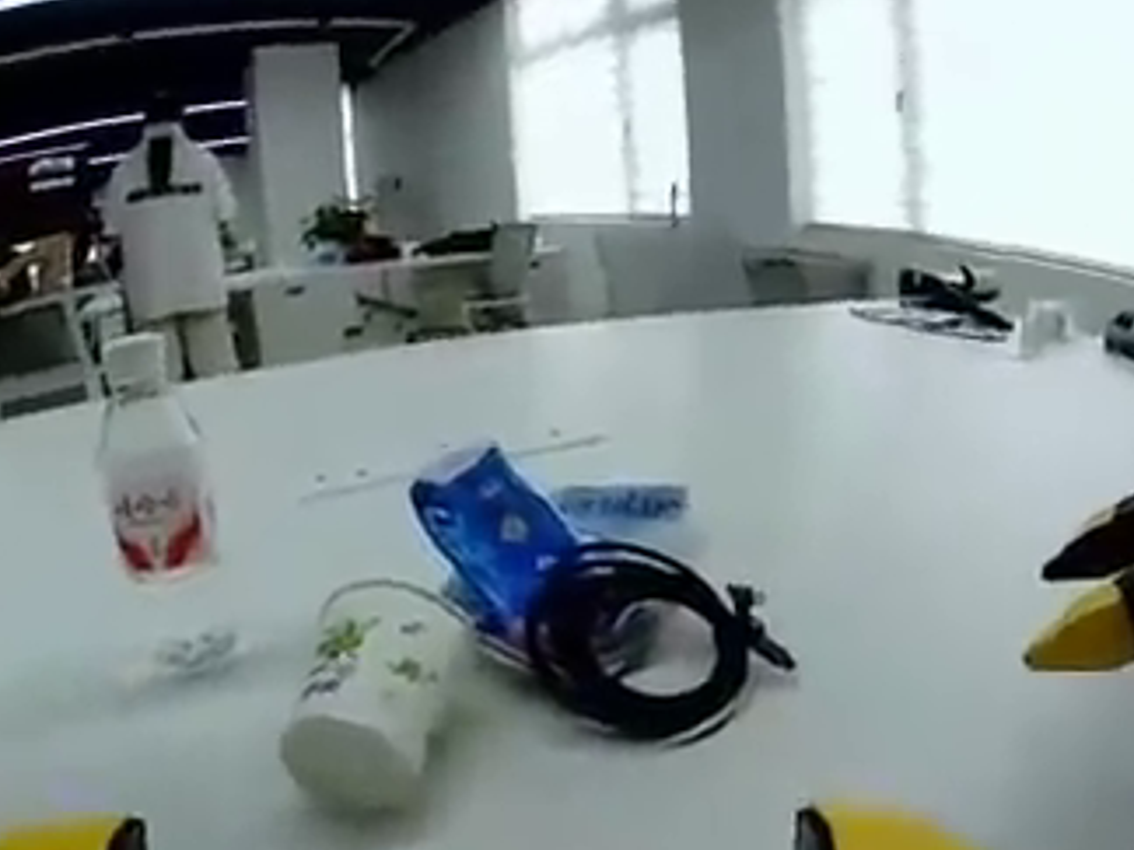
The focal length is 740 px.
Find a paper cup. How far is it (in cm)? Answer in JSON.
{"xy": [390, 641], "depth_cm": 28.6}
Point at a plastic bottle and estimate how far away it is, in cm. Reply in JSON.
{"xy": [148, 442], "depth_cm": 32.5}
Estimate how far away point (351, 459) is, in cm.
67.6
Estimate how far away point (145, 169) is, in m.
2.373
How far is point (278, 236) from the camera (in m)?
5.577
